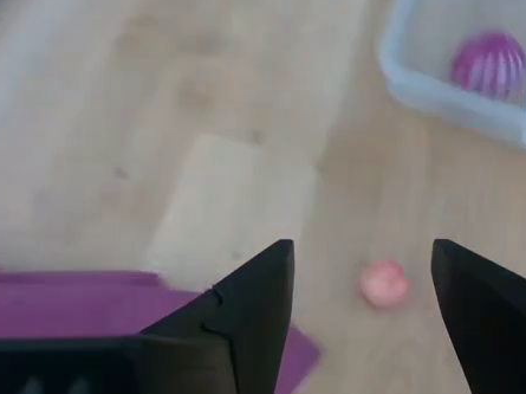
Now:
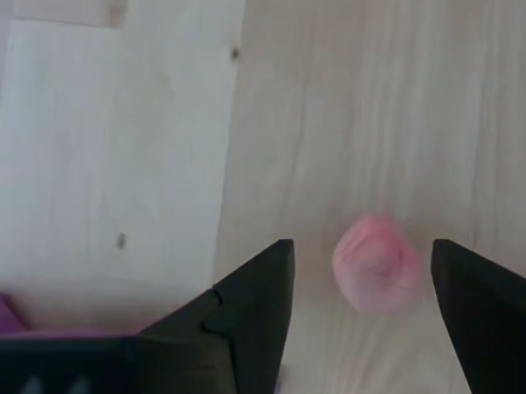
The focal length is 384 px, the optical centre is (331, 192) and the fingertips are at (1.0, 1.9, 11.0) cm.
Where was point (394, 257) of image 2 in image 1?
[396, 278]
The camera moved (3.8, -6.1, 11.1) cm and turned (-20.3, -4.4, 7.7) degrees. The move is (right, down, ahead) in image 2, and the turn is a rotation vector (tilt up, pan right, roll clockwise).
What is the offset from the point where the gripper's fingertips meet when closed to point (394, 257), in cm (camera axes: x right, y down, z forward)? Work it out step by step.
Same point in image 1: (396, 278)
Lens distortion: small
With the camera's turn undone = (396, 278) rotated by (20.3, 4.4, -7.7) degrees = (428, 129)
Shift in y = 129 - 257 = -128 px
Pixels from centre = 129 - 192 = -63 px
Depth = (focal length × move down - pixels from centre × move ahead) / shift = (384 × (-6.1) - (-63) × 11.1) / (-128) = (-2342.4 - (-699.3)) / (-128) = -1643.1 / (-128) = 12.8 cm
Right of the camera = (x - centre x) × depth / focal length = (394 - 331) × 12.8 / 384 = 2.1 cm
Down from the camera = (y - centre y) × depth / focal length = (257 - 192) × 12.8 / 384 = 2.2 cm
Offset = (right, down, depth) - fingertips = (2.1, 2.2, 12.8) - (1.0, 1.9, 11.0) = (1.1, 0.3, 1.8) cm
Between the fingers? no
